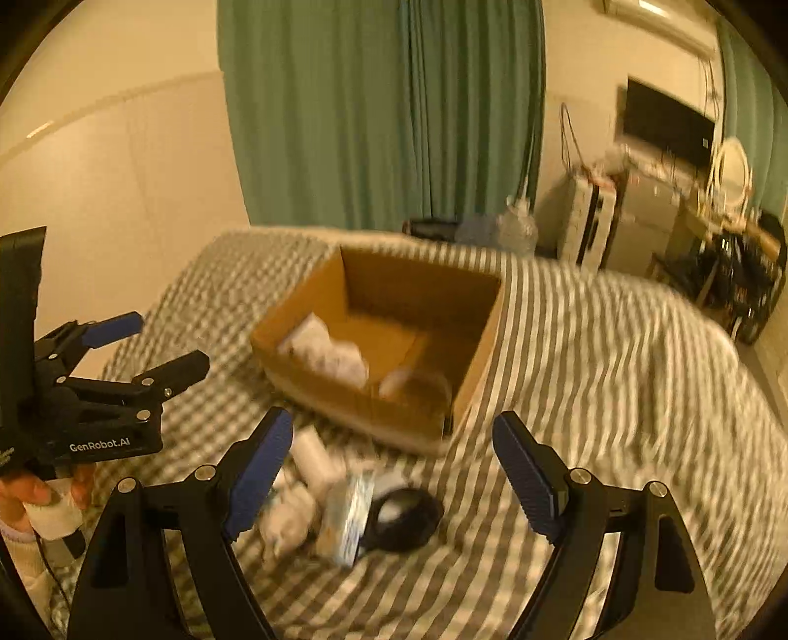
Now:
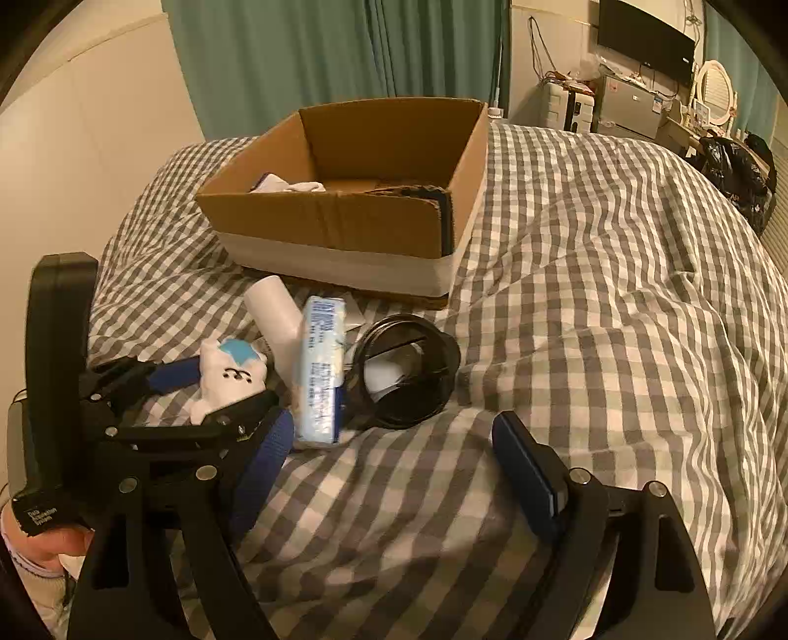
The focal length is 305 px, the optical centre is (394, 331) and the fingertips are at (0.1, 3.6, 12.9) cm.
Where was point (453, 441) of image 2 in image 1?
[428, 569]
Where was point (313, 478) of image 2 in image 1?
[336, 580]
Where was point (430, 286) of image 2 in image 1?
[432, 449]
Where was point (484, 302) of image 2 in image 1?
[472, 465]
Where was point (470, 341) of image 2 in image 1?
[455, 495]
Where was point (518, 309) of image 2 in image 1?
[494, 479]
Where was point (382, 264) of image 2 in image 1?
[399, 435]
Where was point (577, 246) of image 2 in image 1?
[557, 419]
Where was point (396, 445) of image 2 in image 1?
[393, 567]
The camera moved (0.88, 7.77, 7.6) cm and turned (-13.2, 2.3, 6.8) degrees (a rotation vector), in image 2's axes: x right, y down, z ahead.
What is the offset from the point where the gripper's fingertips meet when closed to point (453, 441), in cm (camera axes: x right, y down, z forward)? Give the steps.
In image 1: (428, 569)
Lens distortion: too large to triangulate
Depth by eye ≈ 12.6 cm
Right of the camera ≈ 2.6 cm
Down from the camera ≈ 4.8 cm
From the fingertips = (right, down, depth) - fingertips = (2.6, 4.8, 12.6) - (0.1, 3.6, 12.9) = (2.5, 1.2, -0.3) cm
Between the fingers? maybe
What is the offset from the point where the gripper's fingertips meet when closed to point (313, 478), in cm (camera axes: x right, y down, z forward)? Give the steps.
In image 1: (336, 580)
Lens distortion: noticeable, but triangulation still works here
Corrected for the turn = (336, 580) rotated by (13.2, -2.3, -6.8) degrees = (354, 486)
Shift in x = 354 - 313 = 41 px
Pixels from centre = 354 - 394 = -40 px
Depth = (focal length × move right - pixels from centre × move ahead) / shift = (305 × 0.88 - (-40) × 7.6) / 41 = (268.4 - (-304)) / 41 = 572.4 / 41 = 14.0 cm
Right of the camera ≈ -4.1 cm
Down from the camera ≈ 7.6 cm
From the fingertips = (right, down, depth) - fingertips = (-4.1, 7.6, 14.0) - (0.1, 3.6, 12.9) = (-4.2, 4.0, 1.1) cm
Between the fingers? no
